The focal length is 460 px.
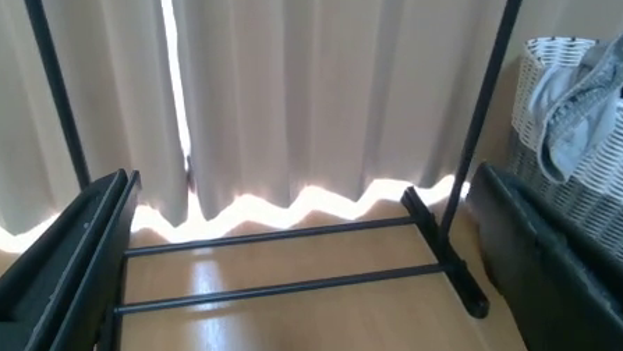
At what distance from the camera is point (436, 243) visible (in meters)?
1.077

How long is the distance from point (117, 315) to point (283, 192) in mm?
462

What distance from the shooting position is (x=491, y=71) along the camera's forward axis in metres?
0.843

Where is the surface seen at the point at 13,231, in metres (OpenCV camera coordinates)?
(-0.703, 0.132, 1.009)

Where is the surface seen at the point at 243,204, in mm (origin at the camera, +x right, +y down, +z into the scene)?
(-173, 70, 1127)

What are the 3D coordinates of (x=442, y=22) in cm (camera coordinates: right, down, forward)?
(25.7, -30.4, 96.2)

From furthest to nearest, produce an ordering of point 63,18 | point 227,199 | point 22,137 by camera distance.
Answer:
point 227,199
point 22,137
point 63,18

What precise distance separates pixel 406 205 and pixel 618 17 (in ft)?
1.931

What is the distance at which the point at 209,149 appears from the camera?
99.2 centimetres

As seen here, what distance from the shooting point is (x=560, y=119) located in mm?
693

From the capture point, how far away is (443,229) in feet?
3.474

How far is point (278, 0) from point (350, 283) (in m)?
0.584

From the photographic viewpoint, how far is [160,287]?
3.110 feet

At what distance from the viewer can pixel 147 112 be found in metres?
0.917

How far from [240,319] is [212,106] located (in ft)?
1.445

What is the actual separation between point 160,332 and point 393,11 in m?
0.772

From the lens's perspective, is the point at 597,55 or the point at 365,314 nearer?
the point at 597,55

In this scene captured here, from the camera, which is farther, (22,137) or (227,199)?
(227,199)

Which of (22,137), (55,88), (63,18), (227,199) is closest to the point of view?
(55,88)

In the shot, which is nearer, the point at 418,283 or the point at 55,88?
the point at 55,88

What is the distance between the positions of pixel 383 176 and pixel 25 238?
0.890 meters

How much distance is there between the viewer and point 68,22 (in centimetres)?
79.2

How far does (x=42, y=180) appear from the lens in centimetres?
98.1
